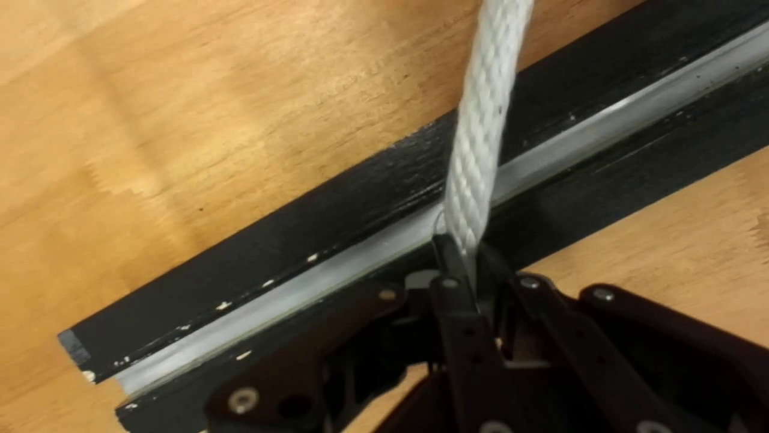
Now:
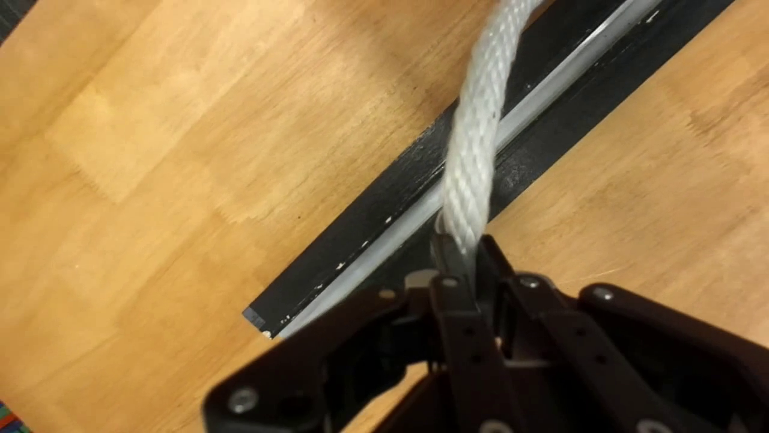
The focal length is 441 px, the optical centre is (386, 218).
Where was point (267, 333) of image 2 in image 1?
[89, 374]
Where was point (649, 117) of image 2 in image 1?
[704, 205]
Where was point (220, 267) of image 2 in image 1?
[74, 247]
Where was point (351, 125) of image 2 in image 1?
[304, 102]
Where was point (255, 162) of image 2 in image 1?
[157, 115]
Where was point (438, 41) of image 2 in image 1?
[455, 19]
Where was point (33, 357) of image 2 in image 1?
out of view
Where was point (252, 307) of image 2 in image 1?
[76, 329]
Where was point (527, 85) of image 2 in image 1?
[571, 116]
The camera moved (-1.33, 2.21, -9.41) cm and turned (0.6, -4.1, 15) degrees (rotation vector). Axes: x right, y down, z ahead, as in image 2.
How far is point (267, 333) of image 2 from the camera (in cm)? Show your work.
In image 1: (89, 374)
Lens distortion: small
Corrected for the turn = (89, 374) rotated by (-0.6, 4.1, -15) degrees = (180, 438)
Disparity in y = 438 - 333 = 105 px
Pixels from centre = 438 - 218 = 220 px
Depth = (focal length × move down - pixels from centre × move ahead) / disparity = (441 × 2.21 - 220 × (-9.41)) / 105 = (974.61 - (-2070.2)) / 105 = 3044.81 / 105 = 29.0 cm
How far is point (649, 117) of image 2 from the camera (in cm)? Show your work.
In image 1: (704, 205)
Lens distortion: small
Corrected for the turn = (704, 205) rotated by (-0.6, 4.1, -15) degrees = (739, 118)
Disparity in x = 739 - 649 = 90 px
Pixels from centre = 739 - 386 = 353 px
Depth = (focal length × move right - pixels from centre × move ahead) / disparity = (441 × (-1.33) - 353 × (-9.41)) / 90 = (-586.53 - (-3321.73)) / 90 = 2735.2 / 90 = 30.4 cm
